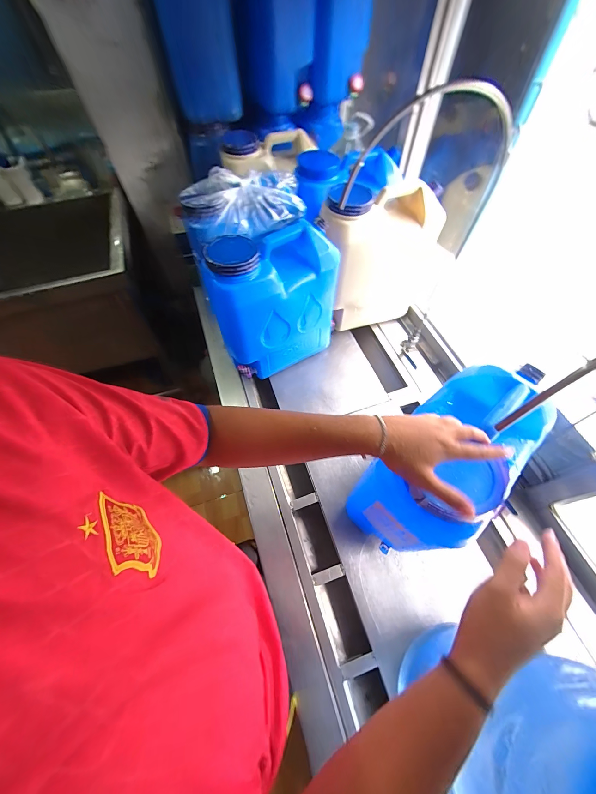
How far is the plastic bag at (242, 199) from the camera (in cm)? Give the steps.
Endpoints: (180, 205), (303, 202)
Real span: about 32.2 cm
Span in pixels = sqrt((303 - 180)^2 + (205 - 202)^2) = 123 px
Focal length: about 300 px
Depth = focal length * real span / span in pixels = 300 * 32.2 / 123 = 78.5 cm
